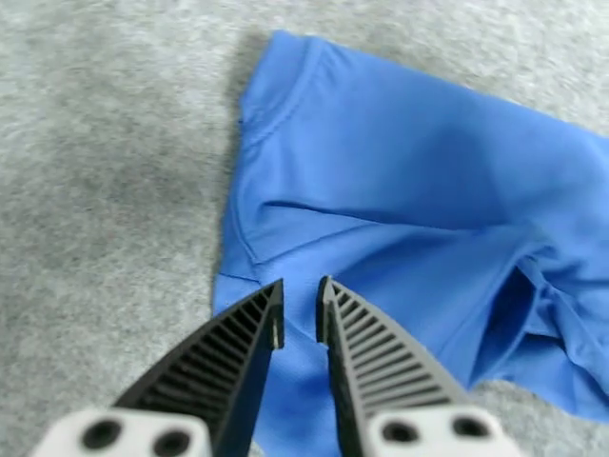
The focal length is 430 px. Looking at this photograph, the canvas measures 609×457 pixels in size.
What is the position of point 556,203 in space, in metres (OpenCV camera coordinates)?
(0.125, -0.013, 0.213)

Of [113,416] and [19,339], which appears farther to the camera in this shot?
[19,339]

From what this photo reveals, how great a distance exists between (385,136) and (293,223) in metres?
0.064

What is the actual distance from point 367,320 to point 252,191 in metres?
0.110

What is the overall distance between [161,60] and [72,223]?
98 millimetres

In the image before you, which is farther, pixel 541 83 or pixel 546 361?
pixel 541 83

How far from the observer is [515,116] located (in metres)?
0.226

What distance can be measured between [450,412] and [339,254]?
0.123m

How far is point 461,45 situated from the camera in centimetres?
25.0

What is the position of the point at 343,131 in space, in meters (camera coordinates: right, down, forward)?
(0.020, -0.048, 0.210)

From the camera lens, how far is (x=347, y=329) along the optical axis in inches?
4.05

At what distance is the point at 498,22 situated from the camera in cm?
25.6

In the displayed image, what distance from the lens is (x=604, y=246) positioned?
0.691ft

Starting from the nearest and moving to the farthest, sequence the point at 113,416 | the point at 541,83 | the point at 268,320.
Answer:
the point at 113,416 < the point at 268,320 < the point at 541,83

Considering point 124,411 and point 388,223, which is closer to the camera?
point 124,411

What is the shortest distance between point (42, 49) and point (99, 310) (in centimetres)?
14.3

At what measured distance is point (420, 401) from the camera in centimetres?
8.1

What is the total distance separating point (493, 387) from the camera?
20.5cm

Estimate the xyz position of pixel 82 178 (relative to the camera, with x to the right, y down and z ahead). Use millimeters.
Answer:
(-109, -25, 213)

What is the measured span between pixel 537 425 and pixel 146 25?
0.935ft

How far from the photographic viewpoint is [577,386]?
0.196 m

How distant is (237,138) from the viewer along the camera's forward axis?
0.738 feet

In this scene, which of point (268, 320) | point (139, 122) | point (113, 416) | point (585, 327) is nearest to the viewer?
point (113, 416)
